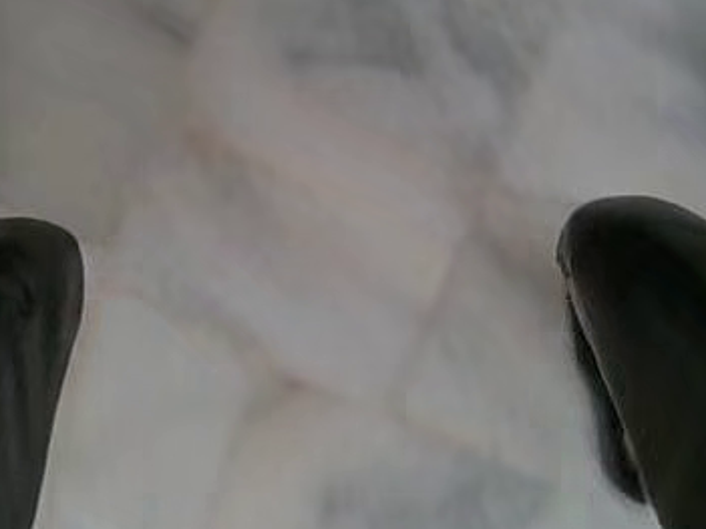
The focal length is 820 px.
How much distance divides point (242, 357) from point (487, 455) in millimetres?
206

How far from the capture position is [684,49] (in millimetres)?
604

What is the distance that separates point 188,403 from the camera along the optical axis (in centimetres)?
68.5

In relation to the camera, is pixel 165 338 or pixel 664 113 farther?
pixel 165 338

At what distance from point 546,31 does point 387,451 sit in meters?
0.345

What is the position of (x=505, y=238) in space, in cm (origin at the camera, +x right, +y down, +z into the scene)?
(11.5, -2.0, 63.6)

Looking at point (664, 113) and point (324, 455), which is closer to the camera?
point (664, 113)

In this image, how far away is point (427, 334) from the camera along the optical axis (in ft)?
2.137

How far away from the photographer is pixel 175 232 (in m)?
0.675

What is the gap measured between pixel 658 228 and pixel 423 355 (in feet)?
1.855

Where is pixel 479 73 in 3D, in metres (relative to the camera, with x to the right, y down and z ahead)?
(0.096, -0.145, 0.626)

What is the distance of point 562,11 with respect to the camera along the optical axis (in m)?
0.613

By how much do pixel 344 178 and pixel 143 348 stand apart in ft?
0.732

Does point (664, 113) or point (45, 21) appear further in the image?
point (45, 21)

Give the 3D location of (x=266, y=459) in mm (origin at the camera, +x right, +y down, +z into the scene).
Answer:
(-71, 158, 679)

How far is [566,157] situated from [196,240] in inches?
11.72

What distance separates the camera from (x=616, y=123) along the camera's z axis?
61.7cm

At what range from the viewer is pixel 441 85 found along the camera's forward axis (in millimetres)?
631

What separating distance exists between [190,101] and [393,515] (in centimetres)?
37.0

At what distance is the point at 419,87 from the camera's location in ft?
2.078

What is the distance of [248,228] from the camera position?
66.4 centimetres
